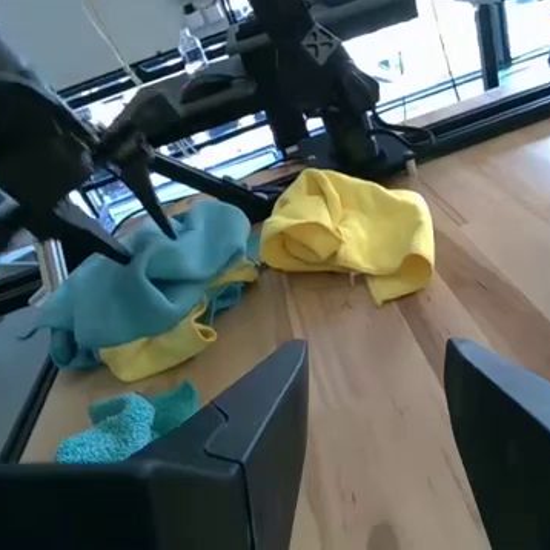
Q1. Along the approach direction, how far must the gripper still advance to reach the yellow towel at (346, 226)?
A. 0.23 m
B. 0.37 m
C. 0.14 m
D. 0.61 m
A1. B.

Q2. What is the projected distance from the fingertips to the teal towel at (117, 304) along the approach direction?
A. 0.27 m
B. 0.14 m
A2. A.

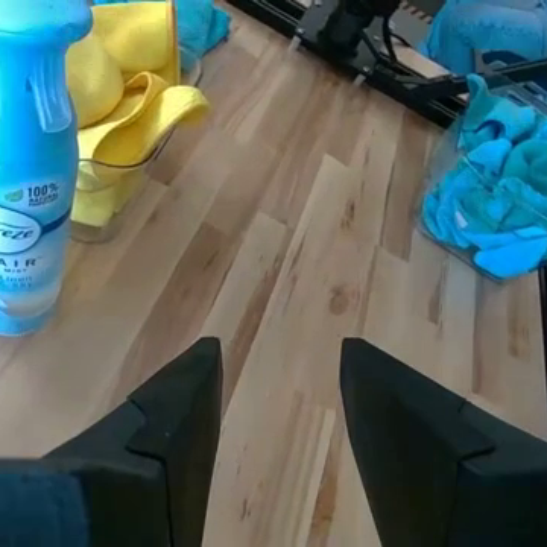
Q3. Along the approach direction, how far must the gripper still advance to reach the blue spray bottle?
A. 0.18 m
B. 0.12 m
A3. B.

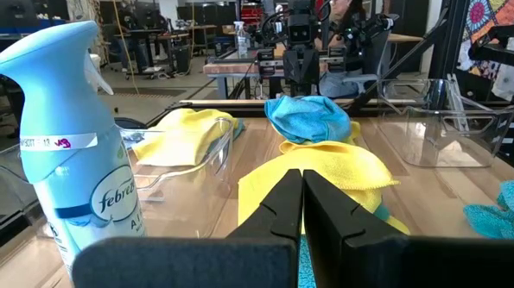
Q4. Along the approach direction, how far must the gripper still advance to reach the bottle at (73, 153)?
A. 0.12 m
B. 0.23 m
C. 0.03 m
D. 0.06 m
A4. D.

